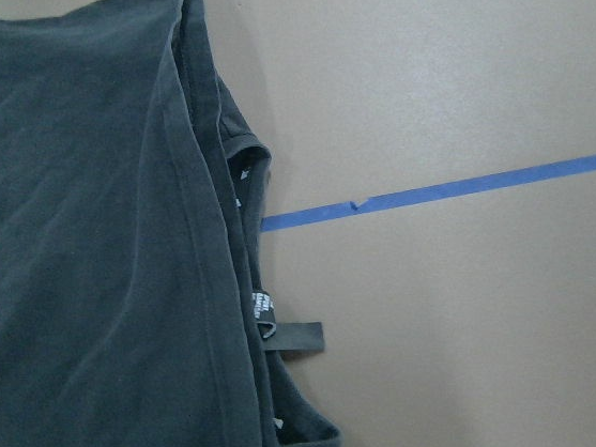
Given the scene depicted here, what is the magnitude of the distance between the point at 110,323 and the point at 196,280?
56 millimetres

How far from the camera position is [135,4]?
395 mm

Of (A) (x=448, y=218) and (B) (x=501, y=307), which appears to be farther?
(A) (x=448, y=218)

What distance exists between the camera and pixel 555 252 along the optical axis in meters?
0.285

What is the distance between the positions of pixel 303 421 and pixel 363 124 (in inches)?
7.49

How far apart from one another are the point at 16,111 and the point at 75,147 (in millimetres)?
61

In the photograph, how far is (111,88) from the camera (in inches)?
14.19

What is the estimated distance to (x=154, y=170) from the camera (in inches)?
12.50

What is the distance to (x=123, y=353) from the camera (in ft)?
0.943

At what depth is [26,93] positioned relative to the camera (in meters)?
0.369

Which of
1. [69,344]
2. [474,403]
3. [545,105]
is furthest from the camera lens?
[545,105]

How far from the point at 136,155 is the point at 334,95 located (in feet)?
0.466

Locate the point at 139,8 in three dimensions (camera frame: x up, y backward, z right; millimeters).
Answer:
(171, -392, -125)

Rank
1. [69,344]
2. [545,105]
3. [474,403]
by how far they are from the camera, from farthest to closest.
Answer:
[545,105] > [69,344] > [474,403]

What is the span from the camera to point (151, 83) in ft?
1.172

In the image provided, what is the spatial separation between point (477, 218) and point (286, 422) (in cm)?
16.3

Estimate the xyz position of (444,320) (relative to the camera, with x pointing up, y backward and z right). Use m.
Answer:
(-0.055, -0.281, 0.084)

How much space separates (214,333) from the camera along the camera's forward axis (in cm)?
28.3

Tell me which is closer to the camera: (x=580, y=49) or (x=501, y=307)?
(x=501, y=307)

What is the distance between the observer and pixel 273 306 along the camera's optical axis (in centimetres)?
29.5

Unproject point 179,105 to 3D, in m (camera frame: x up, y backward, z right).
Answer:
(0.075, -0.317, -0.076)

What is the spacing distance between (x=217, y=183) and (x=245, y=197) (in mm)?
20
